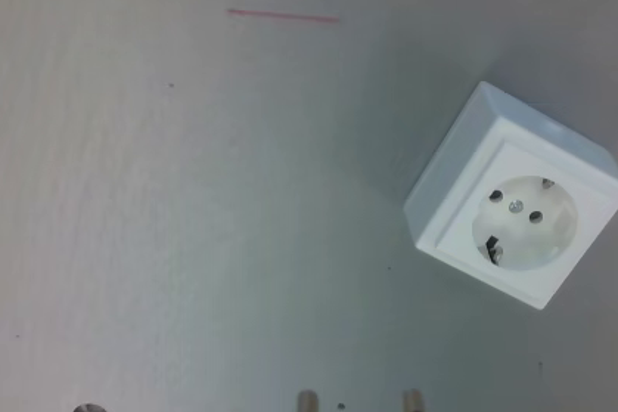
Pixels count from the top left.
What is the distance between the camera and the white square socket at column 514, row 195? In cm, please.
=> Approximately 35.5 cm.
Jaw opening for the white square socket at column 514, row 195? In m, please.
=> Approximately 0.075 m.
